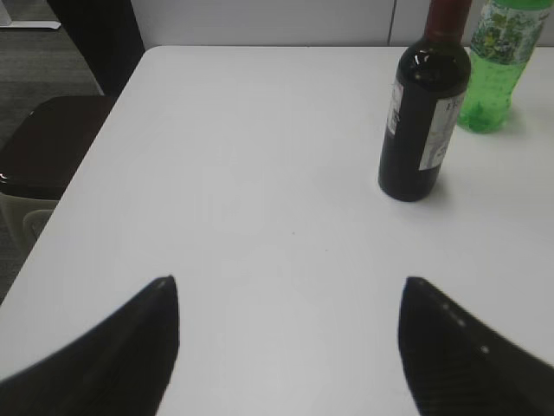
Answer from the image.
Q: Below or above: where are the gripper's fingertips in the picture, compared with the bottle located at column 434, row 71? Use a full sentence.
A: In the picture, the gripper's fingertips are below the bottle located at column 434, row 71.
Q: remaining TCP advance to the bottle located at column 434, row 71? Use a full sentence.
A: The fingertips would draw even with the bottle located at column 434, row 71 after a forward move of 24.3 centimeters.
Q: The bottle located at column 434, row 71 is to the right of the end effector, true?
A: yep
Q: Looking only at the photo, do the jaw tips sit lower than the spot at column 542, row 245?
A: Yep.
